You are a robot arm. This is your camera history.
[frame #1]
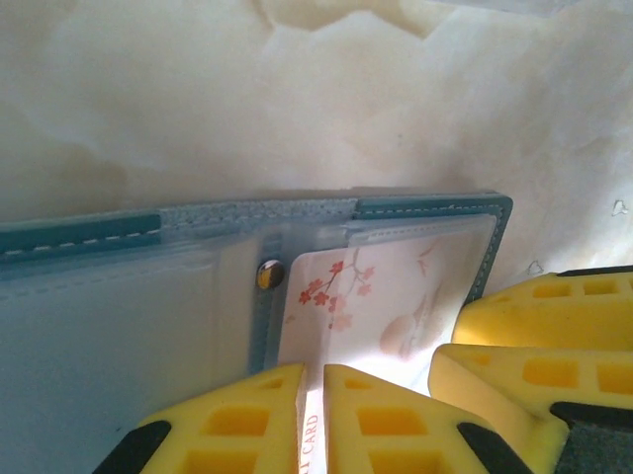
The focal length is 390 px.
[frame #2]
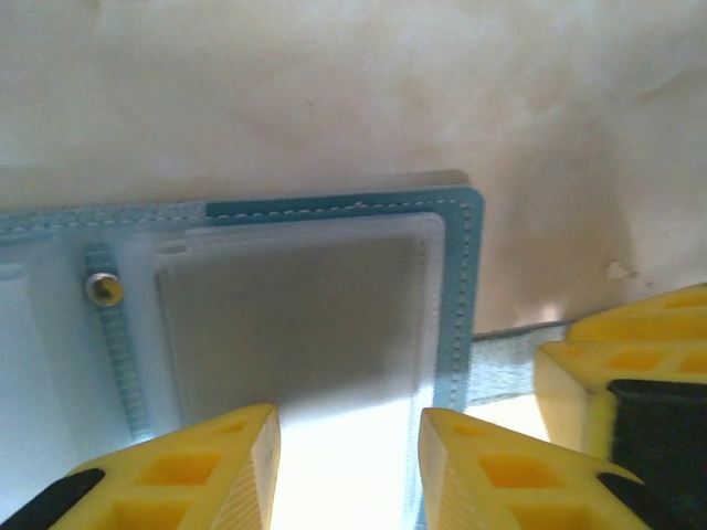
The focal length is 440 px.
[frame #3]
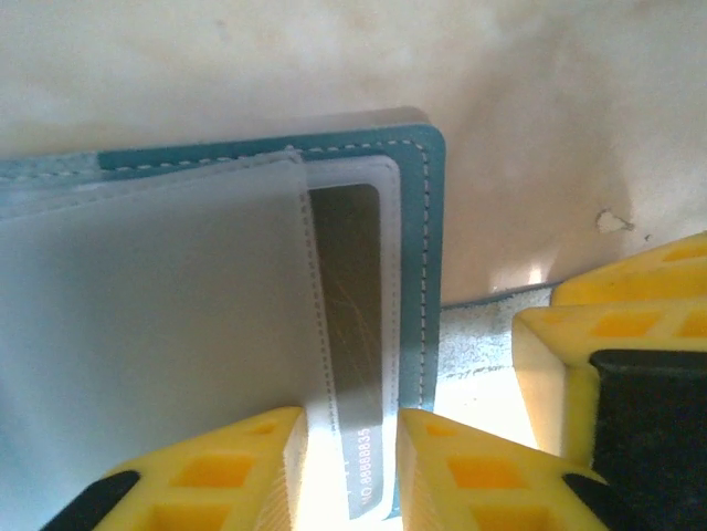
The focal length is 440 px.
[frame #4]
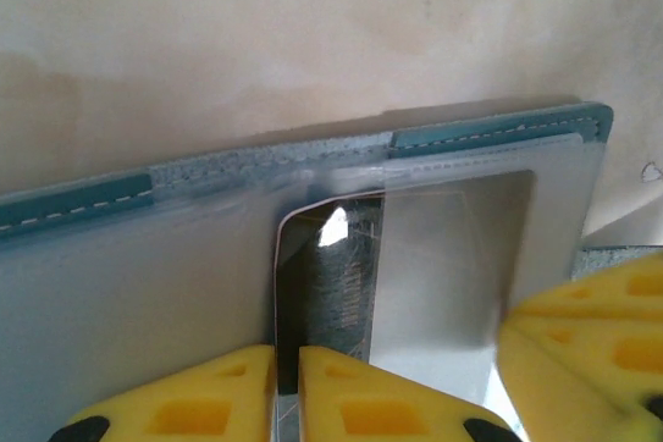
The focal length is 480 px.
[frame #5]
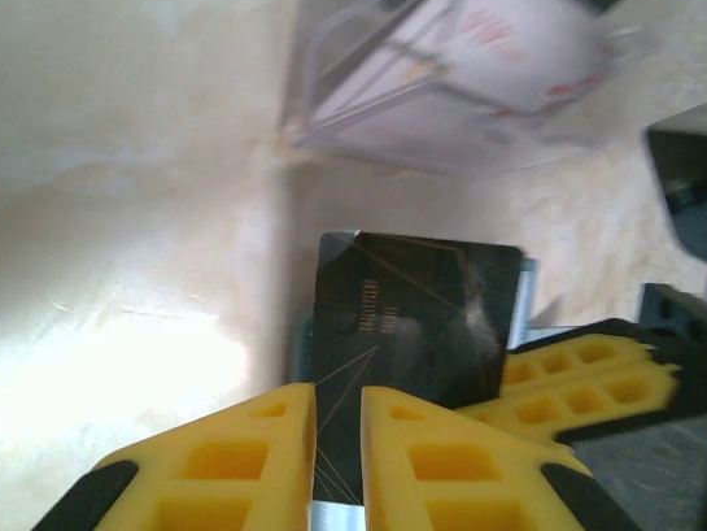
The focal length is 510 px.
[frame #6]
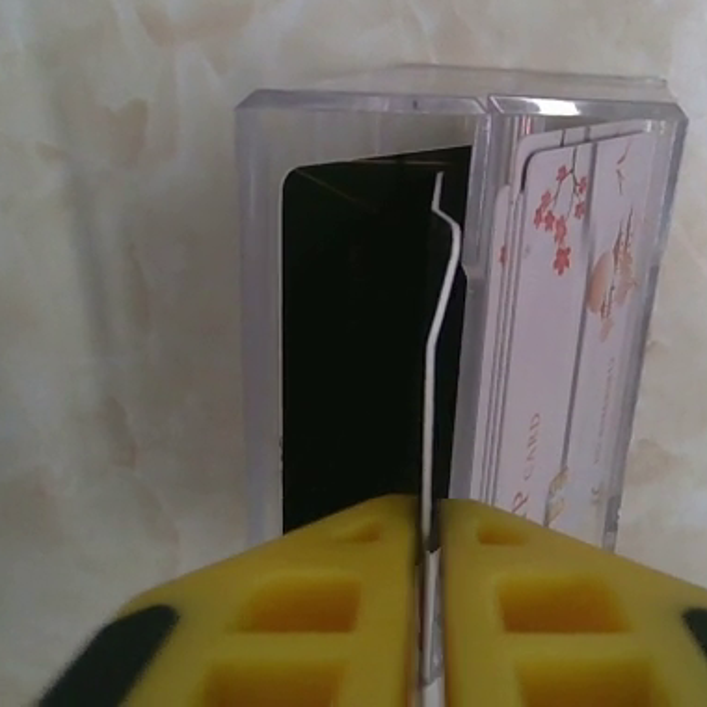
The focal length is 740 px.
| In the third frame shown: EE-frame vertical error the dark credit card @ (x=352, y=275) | Up by 3 cm |
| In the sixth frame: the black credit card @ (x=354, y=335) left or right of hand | Left |
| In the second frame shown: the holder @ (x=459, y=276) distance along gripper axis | 2 cm |
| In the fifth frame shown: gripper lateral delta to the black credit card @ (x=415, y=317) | Right by 2 cm |
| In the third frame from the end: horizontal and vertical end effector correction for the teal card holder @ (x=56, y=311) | Left by 3 cm / up by 2 cm |
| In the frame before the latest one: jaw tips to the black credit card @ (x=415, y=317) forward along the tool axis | 4 cm |
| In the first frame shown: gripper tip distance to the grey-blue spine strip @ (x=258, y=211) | 4 cm |
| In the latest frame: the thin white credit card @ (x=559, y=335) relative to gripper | Right by 2 cm / up by 0 cm / forward by 5 cm |
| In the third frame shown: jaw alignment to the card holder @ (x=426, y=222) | Right by 1 cm / up by 4 cm |
